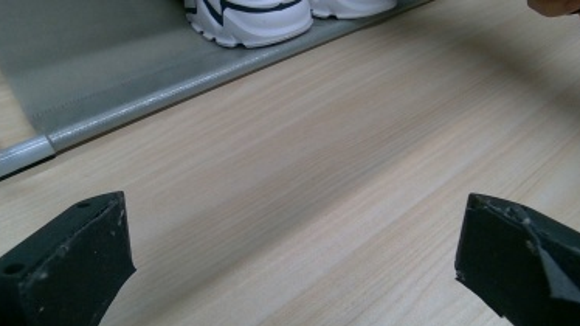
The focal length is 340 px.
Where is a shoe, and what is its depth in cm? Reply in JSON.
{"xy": [253, 24], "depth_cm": 21.8}
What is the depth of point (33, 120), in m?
0.183
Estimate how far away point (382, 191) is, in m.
0.187
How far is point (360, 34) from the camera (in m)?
0.271
